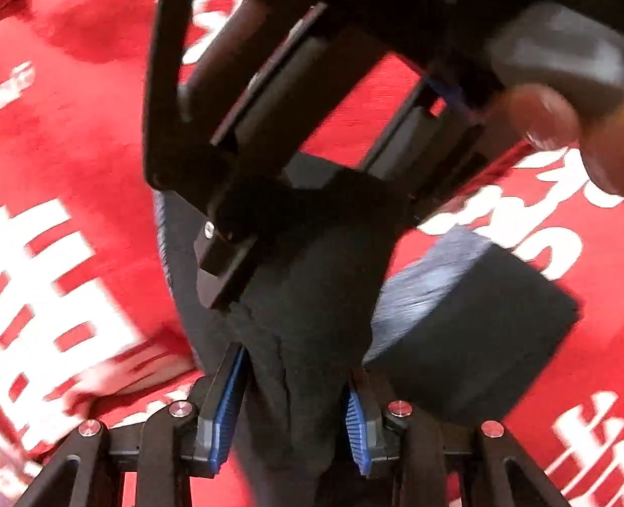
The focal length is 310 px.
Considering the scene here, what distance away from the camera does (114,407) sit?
348mm

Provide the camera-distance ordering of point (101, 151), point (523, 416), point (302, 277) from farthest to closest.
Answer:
point (101, 151) > point (523, 416) > point (302, 277)

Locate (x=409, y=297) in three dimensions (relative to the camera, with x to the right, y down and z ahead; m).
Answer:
(0.089, 0.039, 0.274)

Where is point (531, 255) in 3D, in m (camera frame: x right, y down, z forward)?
(0.249, -0.002, 0.289)

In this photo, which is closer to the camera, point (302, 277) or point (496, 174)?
point (302, 277)

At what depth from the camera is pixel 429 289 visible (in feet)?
0.885

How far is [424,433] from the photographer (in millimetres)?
65

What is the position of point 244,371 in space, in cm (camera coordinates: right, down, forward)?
(-2.3, 4.0, 9.9)

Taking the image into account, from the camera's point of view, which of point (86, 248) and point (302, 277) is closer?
point (302, 277)

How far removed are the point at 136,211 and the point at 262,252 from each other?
24.5 centimetres

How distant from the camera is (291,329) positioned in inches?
3.59

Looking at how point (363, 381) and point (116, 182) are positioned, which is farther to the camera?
point (116, 182)

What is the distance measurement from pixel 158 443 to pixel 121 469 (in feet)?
0.061

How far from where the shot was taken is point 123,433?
0.063m

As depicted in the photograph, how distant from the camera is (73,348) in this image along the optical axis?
266 mm

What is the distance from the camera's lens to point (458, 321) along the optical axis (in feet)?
0.799

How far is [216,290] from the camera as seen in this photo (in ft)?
0.294

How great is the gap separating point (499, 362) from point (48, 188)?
1.450 ft

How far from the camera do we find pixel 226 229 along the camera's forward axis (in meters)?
0.077

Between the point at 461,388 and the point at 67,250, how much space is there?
38.4 cm

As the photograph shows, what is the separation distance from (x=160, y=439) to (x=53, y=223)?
0.296 metres

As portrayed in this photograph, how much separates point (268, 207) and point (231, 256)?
1.7cm

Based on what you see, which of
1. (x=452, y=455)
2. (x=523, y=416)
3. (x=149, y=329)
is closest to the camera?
(x=452, y=455)
